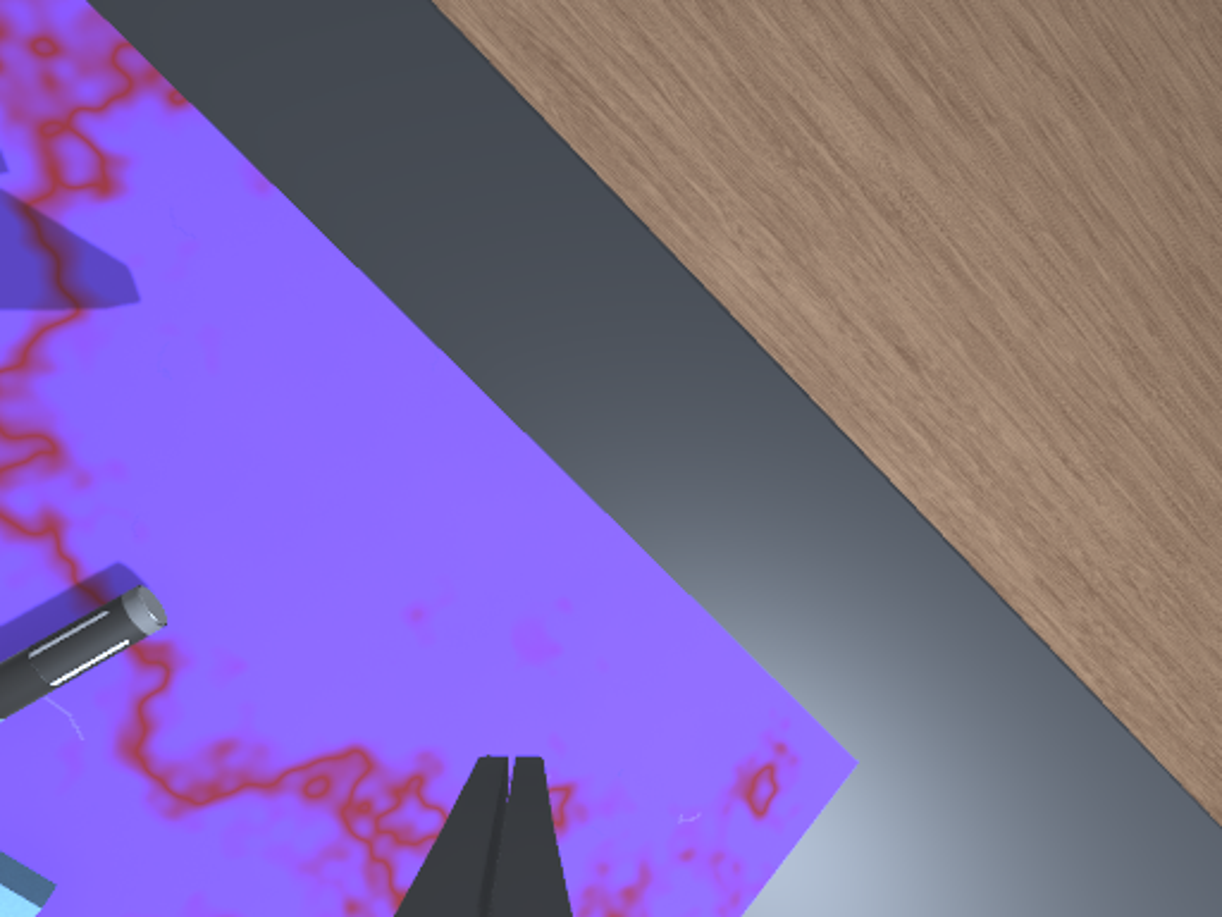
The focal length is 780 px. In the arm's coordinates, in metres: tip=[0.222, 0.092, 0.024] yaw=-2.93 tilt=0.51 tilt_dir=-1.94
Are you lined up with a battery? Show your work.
Battery: at (77, 648)
Going straight down, the gripper lands at: (435, 597)
Offset right in the image ≈ -0.072 m
Offset up in the image ≈ -0.004 m
Image right, in the arm's axes = (cos(yaw), sin(yaw)) = (cos(-2.93), sin(-2.93)) = (-0.978, -0.210)
Image up, in the arm's axes = (-sin(yaw), cos(yaw)) = (0.210, -0.978)
Move = offset right * image right + offset up * image up = -0.072 * (-0.978, -0.210) + (-0.004) * (0.210, -0.978) = (0.070, 0.019) m
New position = tip + move = (0.222, 0.092) + (0.070, 0.019) = (0.292, 0.111) m
Length of the move = sqrt(0.070^2 + 0.019^2) = 0.073 m
Lined up (within 0.02 m)? 0.073 >= 0.02, so no
